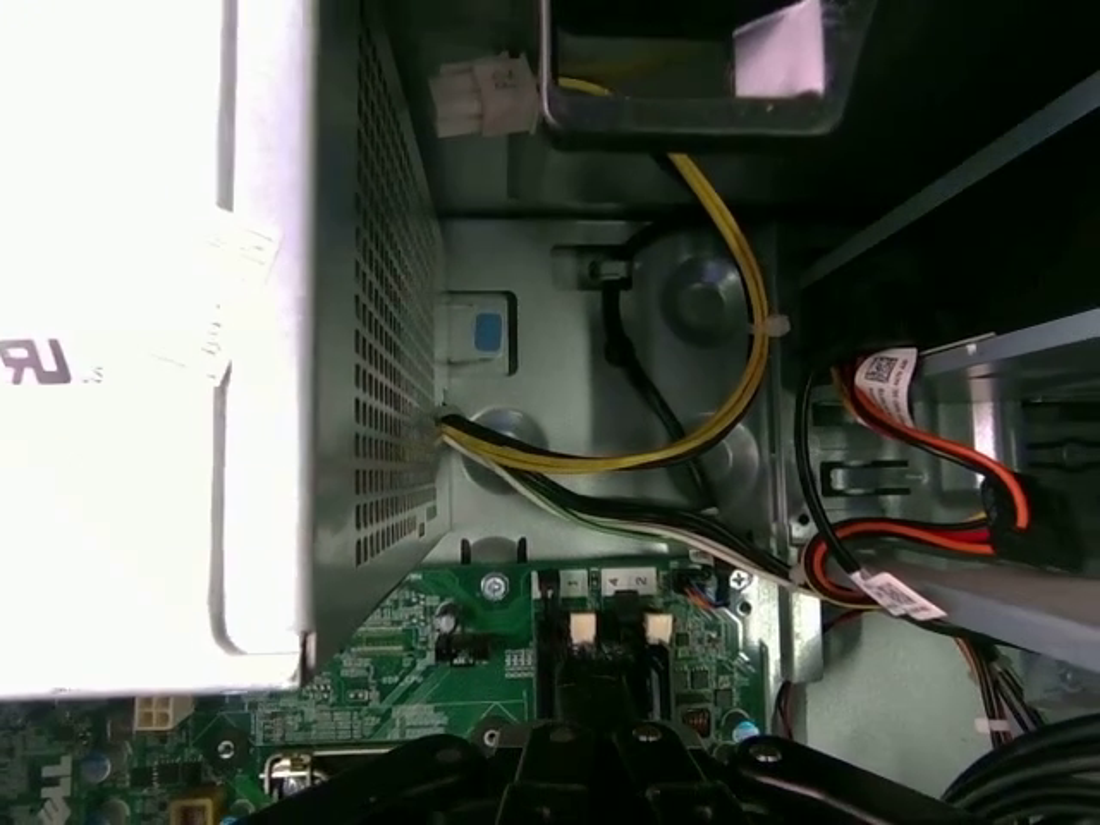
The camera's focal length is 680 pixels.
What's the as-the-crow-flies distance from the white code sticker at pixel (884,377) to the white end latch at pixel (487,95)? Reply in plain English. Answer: A straight line from the white code sticker at pixel (884,377) to the white end latch at pixel (487,95) would be 10.5 centimeters long.
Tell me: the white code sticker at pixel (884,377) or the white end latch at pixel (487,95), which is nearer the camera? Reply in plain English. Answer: Of the two, the white code sticker at pixel (884,377) and the white end latch at pixel (487,95), the one nearest the camera is the white end latch.
